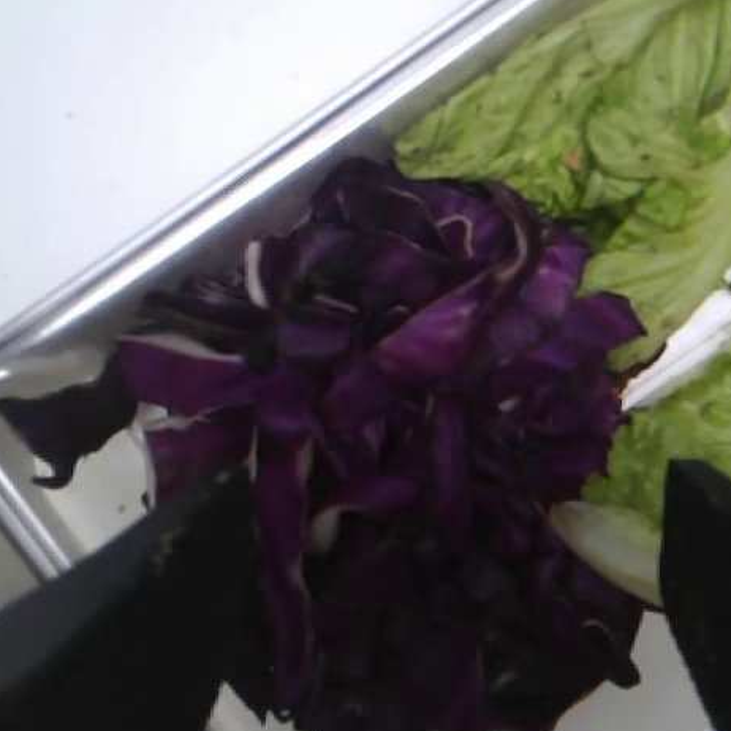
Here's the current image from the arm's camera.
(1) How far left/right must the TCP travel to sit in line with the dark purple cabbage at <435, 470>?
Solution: 0.004 meters to the left or so.
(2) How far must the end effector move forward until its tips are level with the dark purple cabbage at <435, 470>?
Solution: About 0.038 meters, forward only.
